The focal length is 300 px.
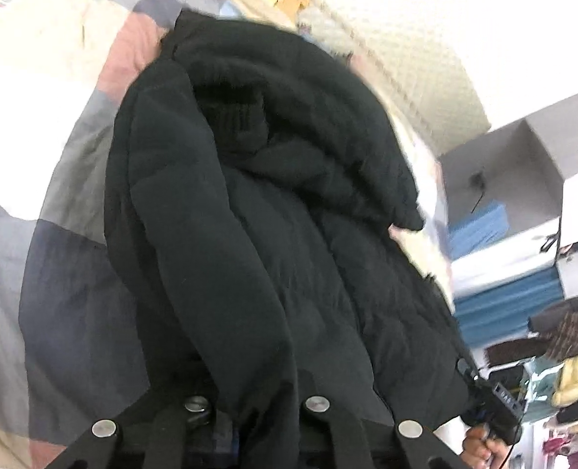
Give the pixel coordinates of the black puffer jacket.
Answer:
(262, 228)

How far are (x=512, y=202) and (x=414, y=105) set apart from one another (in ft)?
2.869

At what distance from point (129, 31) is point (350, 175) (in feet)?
1.294

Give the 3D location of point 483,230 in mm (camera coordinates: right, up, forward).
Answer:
(1020, 46, 1343)

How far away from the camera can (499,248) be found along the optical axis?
1.487 metres

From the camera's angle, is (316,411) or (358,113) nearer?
(316,411)

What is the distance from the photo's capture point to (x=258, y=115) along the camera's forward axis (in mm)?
289

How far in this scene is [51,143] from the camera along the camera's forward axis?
199 millimetres

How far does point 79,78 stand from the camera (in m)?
0.243

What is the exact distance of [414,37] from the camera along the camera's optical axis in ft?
3.259

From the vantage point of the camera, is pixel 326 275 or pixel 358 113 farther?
pixel 358 113

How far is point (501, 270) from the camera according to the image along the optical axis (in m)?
1.690

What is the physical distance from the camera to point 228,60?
27.7 cm

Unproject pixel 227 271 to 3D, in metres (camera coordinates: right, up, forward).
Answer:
(-0.020, -0.012, 0.095)

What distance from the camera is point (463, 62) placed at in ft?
3.429

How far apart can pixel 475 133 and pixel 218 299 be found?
173.3cm

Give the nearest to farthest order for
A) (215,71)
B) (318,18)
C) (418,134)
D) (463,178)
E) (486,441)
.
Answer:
1. (215,71)
2. (486,441)
3. (318,18)
4. (418,134)
5. (463,178)

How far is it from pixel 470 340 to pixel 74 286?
244.7cm
